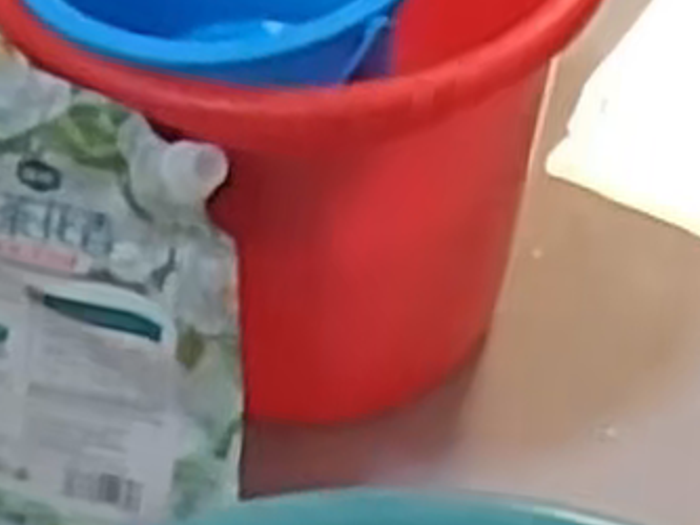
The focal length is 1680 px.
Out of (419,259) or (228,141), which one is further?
(419,259)

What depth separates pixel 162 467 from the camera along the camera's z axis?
2.909ft

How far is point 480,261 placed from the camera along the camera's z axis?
0.892 m

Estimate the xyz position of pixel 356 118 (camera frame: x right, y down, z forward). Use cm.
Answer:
(0.3, -6.3, 73.7)

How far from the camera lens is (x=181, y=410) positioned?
865 millimetres

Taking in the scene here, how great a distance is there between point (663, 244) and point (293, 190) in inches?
54.88

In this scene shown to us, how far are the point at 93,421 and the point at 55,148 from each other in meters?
0.169

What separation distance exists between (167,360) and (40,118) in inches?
5.41

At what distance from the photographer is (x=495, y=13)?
1.131m

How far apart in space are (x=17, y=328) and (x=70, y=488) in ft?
0.343

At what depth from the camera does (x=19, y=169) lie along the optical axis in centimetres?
78.1

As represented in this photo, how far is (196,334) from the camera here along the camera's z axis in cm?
80.6

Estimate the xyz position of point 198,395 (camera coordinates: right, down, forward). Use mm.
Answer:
(-75, 66, 839)

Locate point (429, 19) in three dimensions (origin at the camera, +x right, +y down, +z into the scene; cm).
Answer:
(5.4, -16.4, 112.7)

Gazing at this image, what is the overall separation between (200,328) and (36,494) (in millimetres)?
166

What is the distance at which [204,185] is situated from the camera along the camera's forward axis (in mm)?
741

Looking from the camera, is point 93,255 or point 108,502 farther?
point 108,502

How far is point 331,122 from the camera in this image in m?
0.736

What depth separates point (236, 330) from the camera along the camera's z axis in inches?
31.50

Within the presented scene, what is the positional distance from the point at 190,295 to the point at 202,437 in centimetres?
10.6
